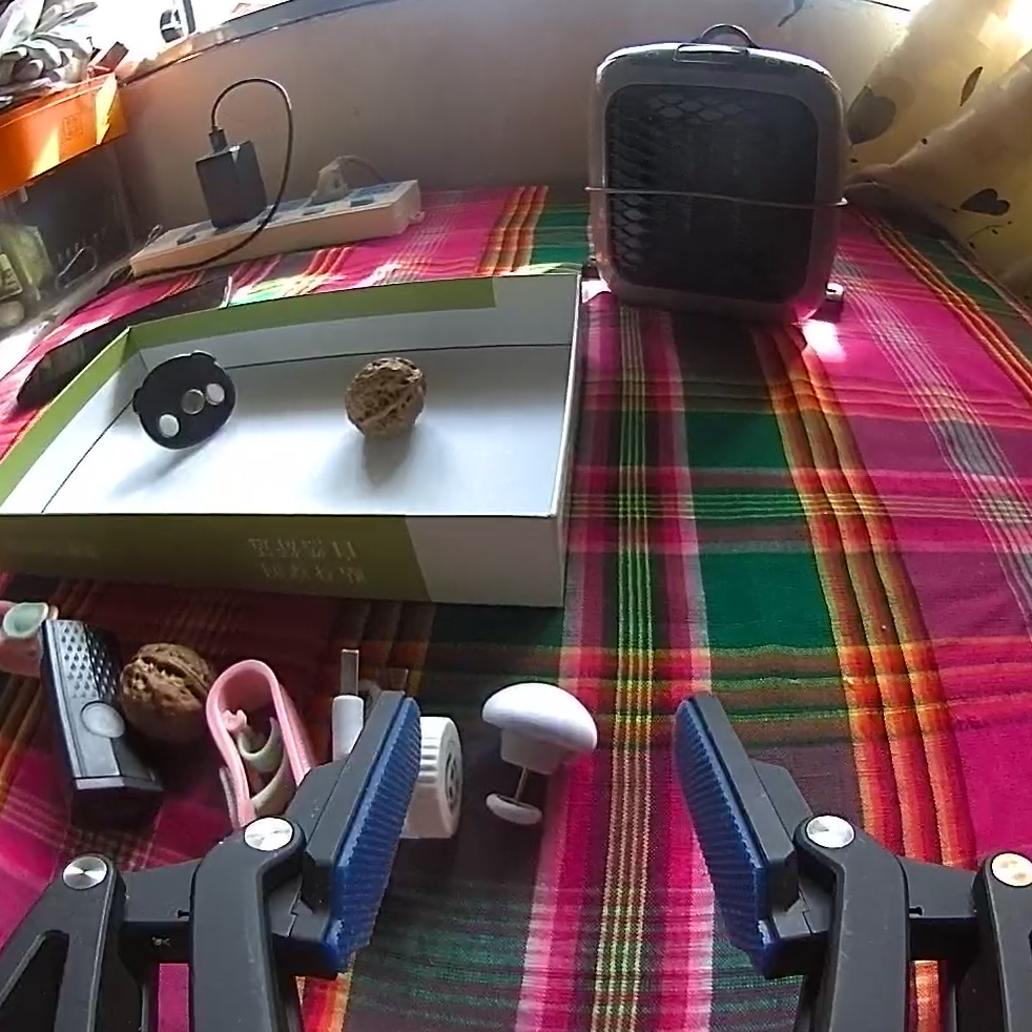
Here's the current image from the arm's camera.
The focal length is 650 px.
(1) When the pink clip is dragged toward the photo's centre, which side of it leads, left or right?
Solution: right
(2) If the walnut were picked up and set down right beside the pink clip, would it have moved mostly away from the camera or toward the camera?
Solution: toward the camera
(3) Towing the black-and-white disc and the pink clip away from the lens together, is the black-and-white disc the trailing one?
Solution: no
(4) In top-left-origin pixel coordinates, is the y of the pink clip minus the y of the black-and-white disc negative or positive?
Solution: positive
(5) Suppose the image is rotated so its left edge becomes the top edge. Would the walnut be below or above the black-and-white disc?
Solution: below
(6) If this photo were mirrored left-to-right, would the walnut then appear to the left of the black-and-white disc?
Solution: yes
